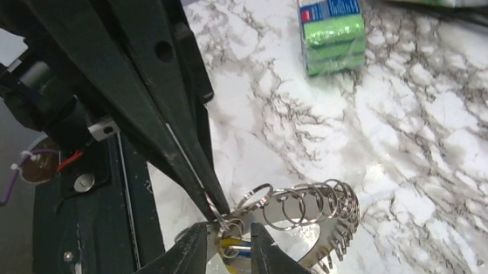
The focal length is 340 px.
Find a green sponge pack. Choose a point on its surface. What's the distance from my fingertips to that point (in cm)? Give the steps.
Where the fingertips would meet: pixel (227, 231), depth ≈ 14.9 cm
Green sponge pack: pixel (331, 20), depth ≈ 42.2 cm
Forward = object depth − fingertip depth = 42.2 − 14.9 = 27.3 cm
Right of the fingertips ≈ 11.7 cm
Down from the fingertips ≈ -22.5 cm
Straight-line distance = √(forward² + right² + down²) = √(27.3² + 11.7² + (-22.5)²) = 37.3 cm
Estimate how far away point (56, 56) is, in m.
0.152
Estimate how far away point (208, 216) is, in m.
0.170
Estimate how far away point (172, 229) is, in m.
0.392
